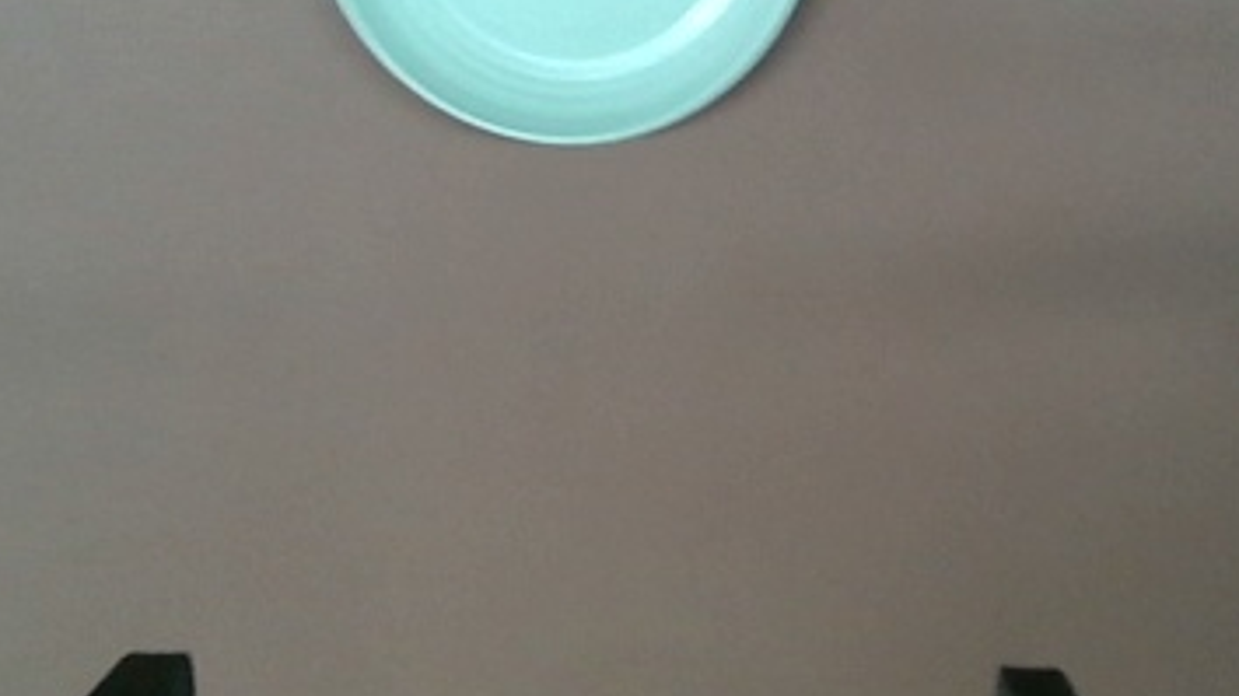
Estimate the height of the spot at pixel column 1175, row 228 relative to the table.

0 mm.

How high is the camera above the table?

571 mm.

